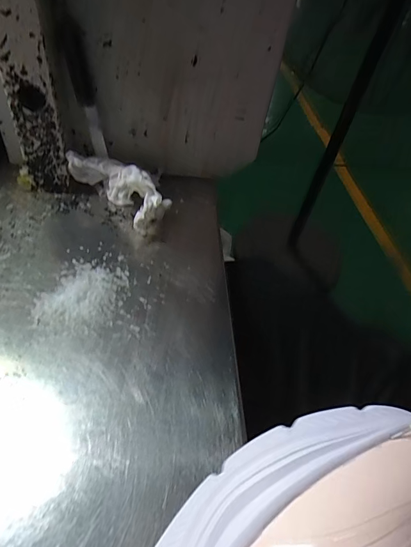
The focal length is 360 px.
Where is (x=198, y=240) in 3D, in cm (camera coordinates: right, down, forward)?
(-0.7, -3.3, 35.7)

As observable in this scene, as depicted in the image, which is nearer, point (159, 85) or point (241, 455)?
point (241, 455)

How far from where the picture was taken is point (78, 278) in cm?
30.3

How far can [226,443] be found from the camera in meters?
0.231

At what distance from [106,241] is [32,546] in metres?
0.229

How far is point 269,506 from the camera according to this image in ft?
0.379

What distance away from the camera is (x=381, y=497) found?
11.3 cm

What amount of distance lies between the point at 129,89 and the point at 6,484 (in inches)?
12.87

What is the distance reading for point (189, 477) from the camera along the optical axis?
0.715 ft

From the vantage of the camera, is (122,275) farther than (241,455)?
Yes

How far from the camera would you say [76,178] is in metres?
0.367

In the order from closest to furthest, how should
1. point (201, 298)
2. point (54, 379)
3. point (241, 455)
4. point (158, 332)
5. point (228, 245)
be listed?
point (241, 455) → point (54, 379) → point (158, 332) → point (201, 298) → point (228, 245)

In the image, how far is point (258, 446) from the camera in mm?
129

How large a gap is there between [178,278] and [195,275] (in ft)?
0.053

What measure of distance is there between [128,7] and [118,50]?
3.4cm

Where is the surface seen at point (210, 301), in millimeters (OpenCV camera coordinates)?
(5, 24, 307)

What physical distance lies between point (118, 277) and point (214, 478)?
8.34 inches

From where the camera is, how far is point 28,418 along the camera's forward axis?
8.99 inches

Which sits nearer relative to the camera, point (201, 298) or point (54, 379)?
point (54, 379)

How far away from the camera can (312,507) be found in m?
0.113

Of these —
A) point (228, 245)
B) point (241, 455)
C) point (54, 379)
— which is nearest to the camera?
point (241, 455)

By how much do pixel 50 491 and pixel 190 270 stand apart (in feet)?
0.625

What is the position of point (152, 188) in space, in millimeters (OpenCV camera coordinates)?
(-50, -81, 340)
